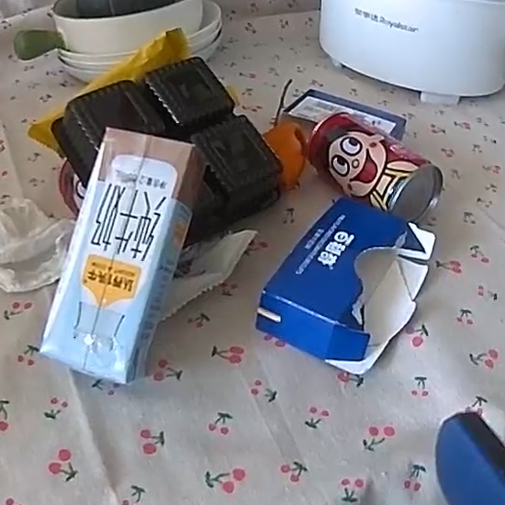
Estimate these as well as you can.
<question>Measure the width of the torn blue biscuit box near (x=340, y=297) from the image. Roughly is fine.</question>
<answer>Approximately 3 inches.</answer>
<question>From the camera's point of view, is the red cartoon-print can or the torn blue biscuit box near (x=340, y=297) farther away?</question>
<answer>The red cartoon-print can, it's more distant.</answer>
